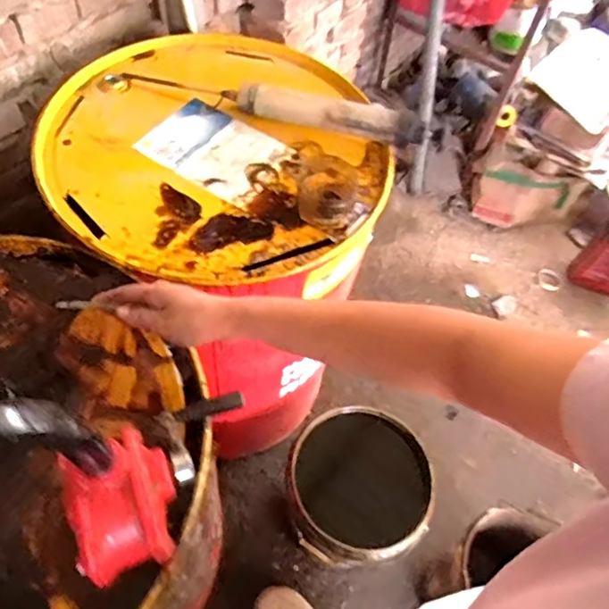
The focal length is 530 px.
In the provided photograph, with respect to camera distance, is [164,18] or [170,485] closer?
[170,485]

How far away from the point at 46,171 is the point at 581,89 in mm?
1713

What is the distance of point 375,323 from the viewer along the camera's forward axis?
0.456 m

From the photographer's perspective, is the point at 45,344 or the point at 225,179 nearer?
the point at 45,344

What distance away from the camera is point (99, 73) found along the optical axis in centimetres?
89.8

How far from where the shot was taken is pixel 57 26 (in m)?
0.899

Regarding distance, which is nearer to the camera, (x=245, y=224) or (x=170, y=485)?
(x=170, y=485)

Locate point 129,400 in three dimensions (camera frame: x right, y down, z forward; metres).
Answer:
(-0.212, 0.116, 0.640)

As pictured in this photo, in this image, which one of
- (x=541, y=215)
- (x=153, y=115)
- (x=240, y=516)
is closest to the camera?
(x=153, y=115)

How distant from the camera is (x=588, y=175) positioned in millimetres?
1893

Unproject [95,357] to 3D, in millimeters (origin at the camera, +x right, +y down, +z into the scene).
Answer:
(-260, 66, 658)

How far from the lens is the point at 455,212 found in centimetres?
196.7

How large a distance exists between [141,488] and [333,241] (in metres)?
0.510

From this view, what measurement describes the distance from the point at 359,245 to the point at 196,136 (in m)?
0.323

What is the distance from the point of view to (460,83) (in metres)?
2.174

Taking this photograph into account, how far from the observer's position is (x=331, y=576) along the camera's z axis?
1.338 metres

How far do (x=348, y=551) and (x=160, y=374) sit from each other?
0.609m

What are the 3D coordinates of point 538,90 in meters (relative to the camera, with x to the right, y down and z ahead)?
(0.786, -0.720, 1.780)

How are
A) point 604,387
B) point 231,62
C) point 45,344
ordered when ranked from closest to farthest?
point 604,387, point 45,344, point 231,62

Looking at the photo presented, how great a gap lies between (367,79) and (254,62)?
3.617 feet

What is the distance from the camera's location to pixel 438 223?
6.379 feet

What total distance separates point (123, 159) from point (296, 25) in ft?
2.056

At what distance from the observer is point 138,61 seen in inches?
36.55
